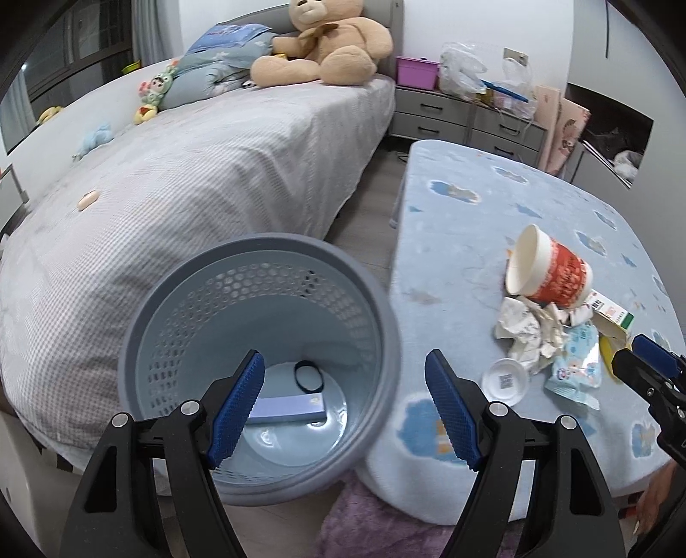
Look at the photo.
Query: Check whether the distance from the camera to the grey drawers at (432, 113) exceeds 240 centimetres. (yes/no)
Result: no
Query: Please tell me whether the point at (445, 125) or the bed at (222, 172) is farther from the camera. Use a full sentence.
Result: Of the pair the point at (445, 125) and the bed at (222, 172), the one farther out is the point at (445, 125).
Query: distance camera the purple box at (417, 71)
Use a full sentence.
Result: From the viewpoint of this photo, the purple box at (417, 71) is 102.2 centimetres away.
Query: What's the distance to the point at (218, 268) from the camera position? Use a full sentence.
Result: The estimated depth of the point at (218, 268) from the camera is 28.5 centimetres.
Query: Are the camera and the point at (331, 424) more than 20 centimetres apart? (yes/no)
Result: yes
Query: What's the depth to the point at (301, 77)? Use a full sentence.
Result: Measured from the camera, the point at (301, 77) is 89.8 centimetres away.
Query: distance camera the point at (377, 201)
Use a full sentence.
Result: Measured from the camera, the point at (377, 201) is 110.0 centimetres away.
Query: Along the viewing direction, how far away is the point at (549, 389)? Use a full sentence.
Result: The picture puts the point at (549, 389) at a depth of 17.4 centimetres.
